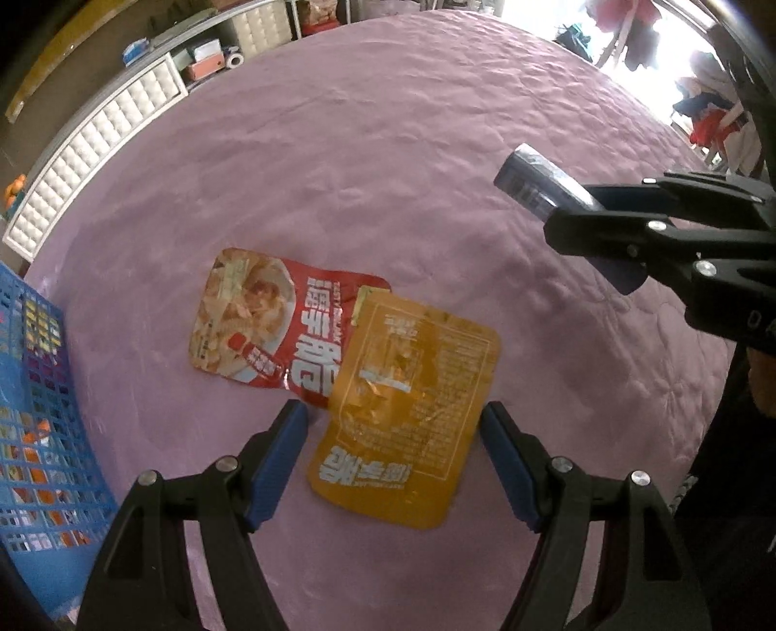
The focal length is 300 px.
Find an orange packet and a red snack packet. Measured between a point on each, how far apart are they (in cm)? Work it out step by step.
Orange packet: pixel (408, 397), depth: about 11.3 cm
Red snack packet: pixel (273, 321), depth: about 12.2 cm
Offset in the image plane: about 6.5 cm
Depth offset = 12.2 - 11.3 = 0.9 cm
Total distance = sqrt(offset in the image plane^2 + depth offset^2) = sqrt(6.5^2 + 0.9^2) = 6.6 cm
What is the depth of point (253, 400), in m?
0.115
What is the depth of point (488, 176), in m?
0.150
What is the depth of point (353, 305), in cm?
12.5
